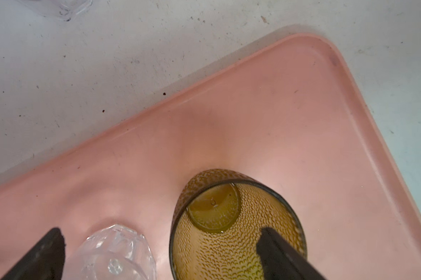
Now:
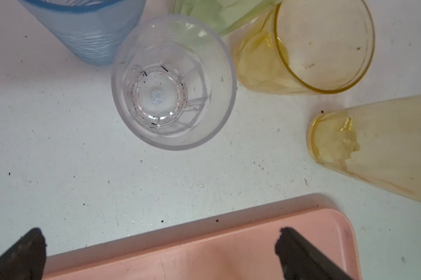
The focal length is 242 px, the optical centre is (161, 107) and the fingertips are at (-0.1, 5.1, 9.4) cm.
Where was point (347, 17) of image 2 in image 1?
out of view
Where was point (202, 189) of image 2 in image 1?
[138, 65]
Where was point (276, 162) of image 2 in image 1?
[219, 8]
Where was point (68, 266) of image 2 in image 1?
[19, 177]
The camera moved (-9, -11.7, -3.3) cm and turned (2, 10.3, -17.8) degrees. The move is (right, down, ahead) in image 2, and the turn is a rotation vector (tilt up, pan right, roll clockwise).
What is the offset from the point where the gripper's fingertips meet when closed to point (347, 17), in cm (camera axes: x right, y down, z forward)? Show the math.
Match in image 1: out of view, so can't triangulate
Depth: about 19.1 cm
Right of the camera: about 14.7 cm
Down from the camera: about -6.7 cm
From the fingertips = (right, down, depth) - fingertips = (14.7, -6.7, 19.1) - (-0.1, 5.1, 9.4) = (14.8, -11.8, 9.7) cm
Between the fingers? no
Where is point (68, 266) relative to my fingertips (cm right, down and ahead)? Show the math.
Match in image 1: (19, 177)
Lens distortion: small
With the camera's turn undone = (19, 177) rotated by (-2, -10.3, 17.8) degrees = (-68, 135)
Disparity in x = -68 - 68 = -136 px
Pixels from centre = -68 - 161 = -229 px
Depth = (focal length * move right - pixels from centre * move ahead) / disparity = (242 * (-9) - (-229) * (-3.3)) / (-136) = (-2178 - 755.7) / (-136) = -2933.7 / (-136) = 21.6 cm
Right of the camera: about -8.3 cm
Down from the camera: about 13.3 cm
From the fingertips = (right, down, depth) - fingertips = (-8.3, 13.3, 21.6) - (-0.1, 5.1, 9.4) = (-8.2, 8.2, 12.2) cm
Between the fingers? no
